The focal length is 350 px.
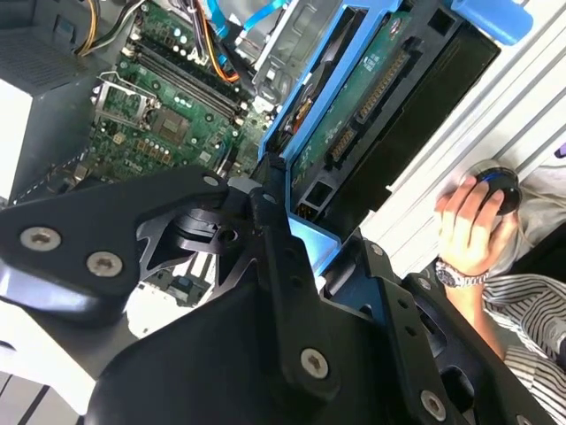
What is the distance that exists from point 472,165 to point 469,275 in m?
0.167

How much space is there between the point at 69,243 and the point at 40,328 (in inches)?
0.63

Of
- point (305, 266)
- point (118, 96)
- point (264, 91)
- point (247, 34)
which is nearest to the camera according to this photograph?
point (305, 266)

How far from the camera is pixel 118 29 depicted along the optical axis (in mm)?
400

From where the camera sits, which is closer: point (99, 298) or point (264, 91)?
point (99, 298)

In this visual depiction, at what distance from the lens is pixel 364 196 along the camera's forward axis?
122 millimetres

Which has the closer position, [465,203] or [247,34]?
[247,34]

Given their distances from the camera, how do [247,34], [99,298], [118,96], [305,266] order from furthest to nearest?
[118,96], [247,34], [305,266], [99,298]

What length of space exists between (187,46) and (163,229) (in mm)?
371

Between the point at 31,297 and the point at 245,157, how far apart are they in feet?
1.393

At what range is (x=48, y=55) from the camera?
1.227 ft

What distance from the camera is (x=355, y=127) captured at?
0.115 meters

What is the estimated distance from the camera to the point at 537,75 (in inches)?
16.44

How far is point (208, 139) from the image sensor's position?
0.467m

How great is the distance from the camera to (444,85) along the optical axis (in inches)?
4.04

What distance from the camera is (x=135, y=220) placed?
0.081 metres

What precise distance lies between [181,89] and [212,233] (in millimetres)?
375

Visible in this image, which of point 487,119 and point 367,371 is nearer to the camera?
point 367,371

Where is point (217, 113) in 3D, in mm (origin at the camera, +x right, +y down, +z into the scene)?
(-82, -124, 448)

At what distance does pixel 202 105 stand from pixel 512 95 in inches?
15.31

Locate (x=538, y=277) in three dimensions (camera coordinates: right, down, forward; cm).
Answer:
(54.6, 14.2, 73.7)

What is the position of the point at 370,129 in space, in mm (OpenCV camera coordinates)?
(29, -26, 113)

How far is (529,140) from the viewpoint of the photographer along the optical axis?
1.507 ft
